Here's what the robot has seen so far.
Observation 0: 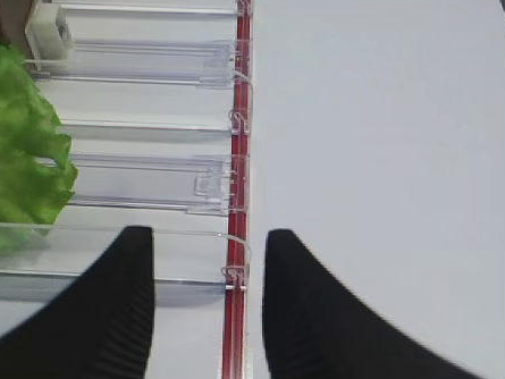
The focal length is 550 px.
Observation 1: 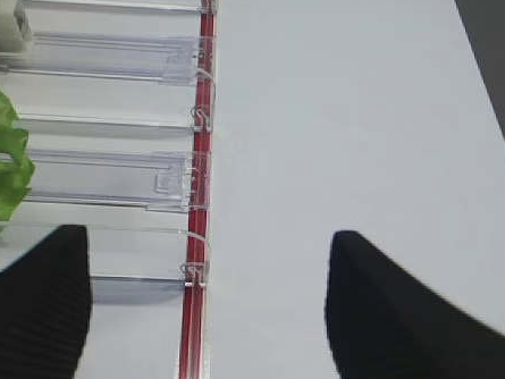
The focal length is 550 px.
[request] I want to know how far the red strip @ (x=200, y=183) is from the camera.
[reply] Maybe 335 millimeters.
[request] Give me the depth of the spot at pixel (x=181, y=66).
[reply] Close to 385 millimeters.
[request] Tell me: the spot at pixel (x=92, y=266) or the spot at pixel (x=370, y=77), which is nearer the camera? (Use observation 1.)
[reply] Pretty sure it's the spot at pixel (x=92, y=266).
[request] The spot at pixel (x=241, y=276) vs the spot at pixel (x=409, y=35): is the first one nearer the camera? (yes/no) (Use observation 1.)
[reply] Yes.
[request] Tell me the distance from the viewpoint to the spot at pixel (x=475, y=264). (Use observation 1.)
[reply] It's about 329 millimeters away.
